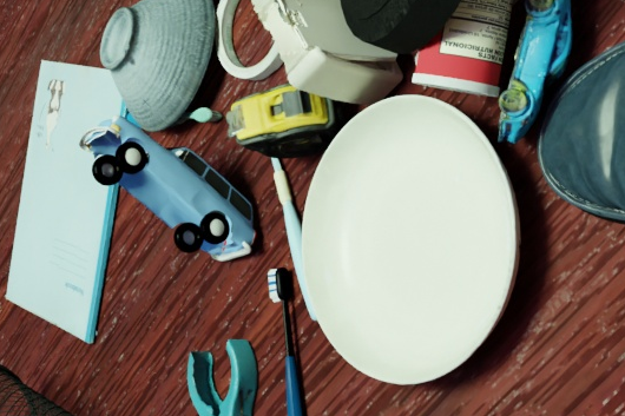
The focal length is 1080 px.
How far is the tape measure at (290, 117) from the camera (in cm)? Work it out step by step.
Edge pixels: (226, 121), (340, 121)
Real size: about 8.1 cm
Apparent size = 340 - 226 = 114 px
Distance = focal length * real size / apparent size = 1080 * 8.1 / 114 = 76.7 cm
